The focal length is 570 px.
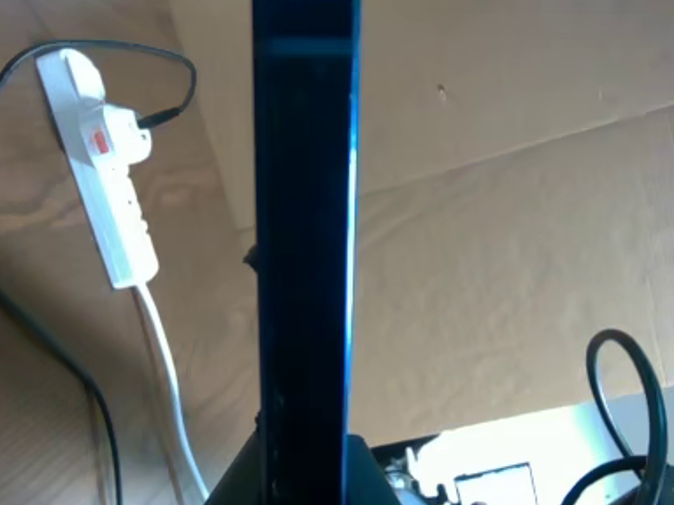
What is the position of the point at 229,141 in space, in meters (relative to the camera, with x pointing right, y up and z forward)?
(-0.176, 0.180, 0.923)

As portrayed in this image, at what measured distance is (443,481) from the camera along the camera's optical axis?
2858 mm

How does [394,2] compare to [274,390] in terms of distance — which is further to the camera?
[394,2]

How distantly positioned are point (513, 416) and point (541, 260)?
263mm

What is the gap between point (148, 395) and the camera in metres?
0.510

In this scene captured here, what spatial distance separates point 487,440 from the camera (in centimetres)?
293.2

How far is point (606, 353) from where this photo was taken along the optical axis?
2.951ft

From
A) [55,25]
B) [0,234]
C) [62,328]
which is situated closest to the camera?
[0,234]

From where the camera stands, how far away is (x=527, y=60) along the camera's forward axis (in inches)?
33.70

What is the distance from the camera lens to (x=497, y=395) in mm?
940

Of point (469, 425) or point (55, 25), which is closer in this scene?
point (55, 25)

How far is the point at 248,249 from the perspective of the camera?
3.149 ft

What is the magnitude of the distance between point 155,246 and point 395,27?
0.510 m

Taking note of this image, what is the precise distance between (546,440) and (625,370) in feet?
7.482

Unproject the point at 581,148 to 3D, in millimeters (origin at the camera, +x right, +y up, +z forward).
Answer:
(364, 155, 864)

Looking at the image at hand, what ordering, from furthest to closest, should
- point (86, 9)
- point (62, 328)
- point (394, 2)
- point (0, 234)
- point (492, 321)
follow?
1. point (492, 321)
2. point (394, 2)
3. point (86, 9)
4. point (62, 328)
5. point (0, 234)

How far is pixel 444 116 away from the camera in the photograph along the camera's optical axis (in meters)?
0.882

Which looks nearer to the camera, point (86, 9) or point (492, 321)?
point (86, 9)

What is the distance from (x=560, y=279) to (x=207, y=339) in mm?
547

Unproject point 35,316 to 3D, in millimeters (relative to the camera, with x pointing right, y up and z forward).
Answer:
(-209, -44, 385)

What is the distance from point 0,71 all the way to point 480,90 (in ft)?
2.164

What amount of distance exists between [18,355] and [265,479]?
0.356 metres

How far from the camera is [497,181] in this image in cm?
88.7
